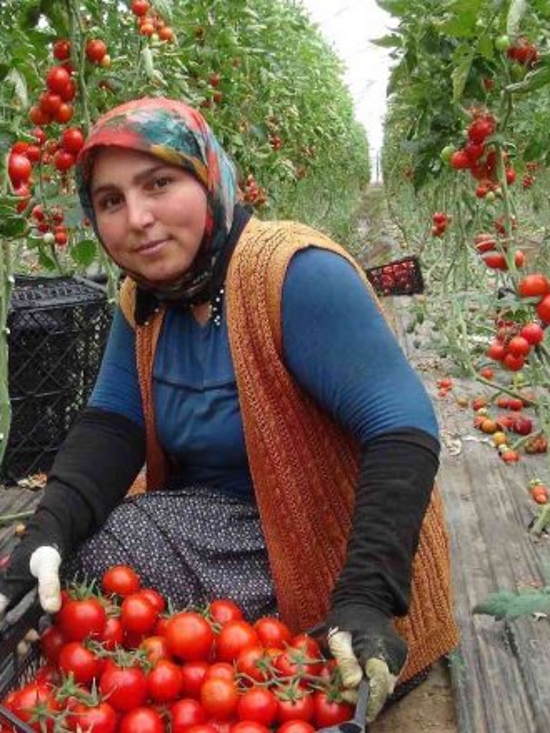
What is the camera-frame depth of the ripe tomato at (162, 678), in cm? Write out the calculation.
Opposite edges: (164, 659), (164, 703)
Real span across the line of sight ≈ 6.9 cm
Span in pixels = 703 - 659 = 44 px
Focal length ≈ 840 px
Distance from the camera = focal length · real span / span in pixels = 840 · 6.9 / 44 = 131.7 cm
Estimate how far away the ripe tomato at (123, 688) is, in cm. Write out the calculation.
Opposite edges: (99, 688), (148, 689)
Real span across the line of sight ≈ 7.5 cm
Span in pixels = √((148 - 99)² + (689 - 688)²) = 49 px
Distance from the camera = focal length · real span / span in pixels = 840 · 7.5 / 49 = 128.6 cm
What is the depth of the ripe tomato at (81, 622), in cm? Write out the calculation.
Opposite edges: (55, 618), (107, 618)
Real span across the line of sight ≈ 8.7 cm
Span in pixels = 107 - 55 = 52 px
Distance from the camera = focal length · real span / span in pixels = 840 · 8.7 / 52 = 140.5 cm
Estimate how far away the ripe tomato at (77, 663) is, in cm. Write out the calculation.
Opposite edges: (61, 648), (96, 676)
Real span across the line of sight ≈ 7.2 cm
Span in pixels = √((96 - 61)² + (676 - 648)²) = 45 px
Distance from the camera = focal length · real span / span in pixels = 840 · 7.2 / 45 = 134.4 cm
